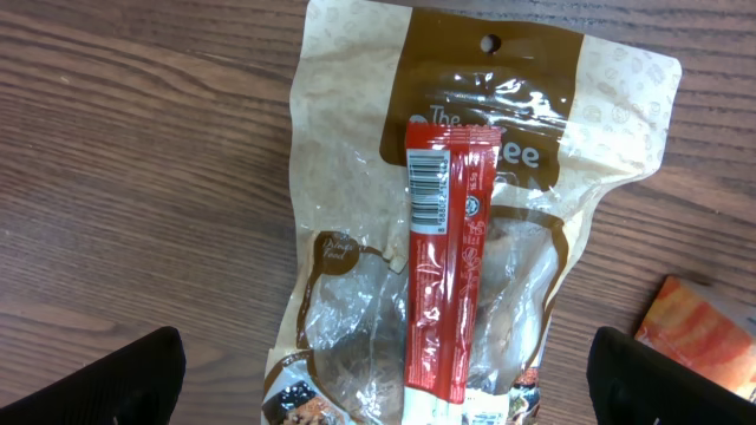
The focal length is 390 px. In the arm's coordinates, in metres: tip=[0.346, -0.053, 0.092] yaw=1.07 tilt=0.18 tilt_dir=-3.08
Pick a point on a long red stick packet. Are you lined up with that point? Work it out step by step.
Long red stick packet: at (443, 272)
Spot straight below the gripper: (393, 243)
Offset right in the picture: about 0.020 m
Offset up in the picture: about -0.008 m
Picture right, in the arm's axes = (cos(yaw), sin(yaw)) = (cos(1.07), sin(1.07)) = (0.480, 0.877)
Picture up, in the arm's axes = (-sin(yaw), cos(yaw)) = (-0.877, 0.480)
Move = offset right * picture right + offset up * picture up = 0.020 * (0.480, 0.877) + (-0.008) * (-0.877, 0.480) = (0.017, 0.014) m
New position = tip + move = (0.346, -0.053) + (0.017, 0.014) = (0.363, -0.039) m
Length of the move = sqrt(0.017^2 + 0.014^2) = 0.022 m
Lined up (within 0.02 m)? 0.022 >= 0.02, so no
